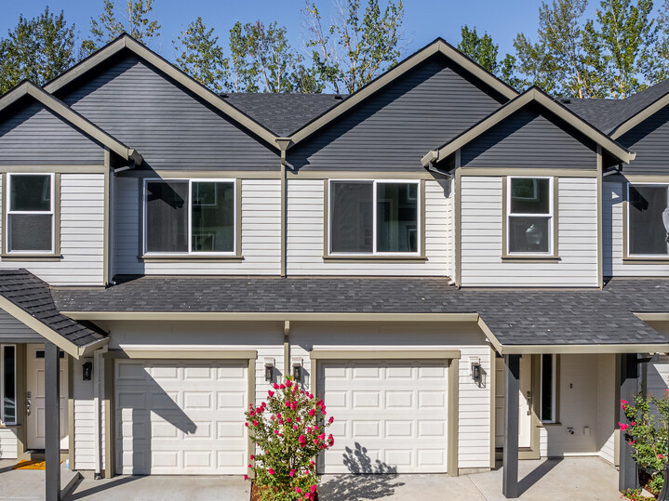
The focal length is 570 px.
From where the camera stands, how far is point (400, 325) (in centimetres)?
1052

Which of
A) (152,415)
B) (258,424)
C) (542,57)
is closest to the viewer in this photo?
(258,424)

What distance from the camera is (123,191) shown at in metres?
11.1

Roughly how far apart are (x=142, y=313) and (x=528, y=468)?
7652 mm

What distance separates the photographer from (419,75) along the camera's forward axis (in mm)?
12200

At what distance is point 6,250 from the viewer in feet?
34.1

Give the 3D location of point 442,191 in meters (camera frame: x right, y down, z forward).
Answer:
(2.14, -1.18, 11.78)

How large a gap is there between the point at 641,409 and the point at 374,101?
7.41 metres

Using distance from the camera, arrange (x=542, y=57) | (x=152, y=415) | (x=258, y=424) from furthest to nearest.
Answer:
(x=542, y=57) → (x=152, y=415) → (x=258, y=424)

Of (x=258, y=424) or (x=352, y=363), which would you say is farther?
(x=352, y=363)

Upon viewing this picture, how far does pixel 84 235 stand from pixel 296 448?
18.7 feet

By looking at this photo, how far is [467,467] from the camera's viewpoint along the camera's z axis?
34.9 feet

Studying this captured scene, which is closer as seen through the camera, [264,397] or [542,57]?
[264,397]

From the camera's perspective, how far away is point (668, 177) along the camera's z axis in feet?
41.0

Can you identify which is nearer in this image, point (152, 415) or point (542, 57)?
point (152, 415)

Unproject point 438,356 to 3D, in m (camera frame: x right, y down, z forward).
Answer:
(1.89, 1.95, 10.58)

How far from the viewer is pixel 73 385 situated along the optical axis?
9985mm

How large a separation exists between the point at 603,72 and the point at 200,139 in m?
22.7

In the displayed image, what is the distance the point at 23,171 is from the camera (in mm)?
10439

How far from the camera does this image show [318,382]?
411 inches

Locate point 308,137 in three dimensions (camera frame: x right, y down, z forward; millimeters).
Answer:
(-544, -2284, 11660)

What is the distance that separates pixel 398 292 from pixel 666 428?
483cm

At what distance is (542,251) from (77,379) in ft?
29.8
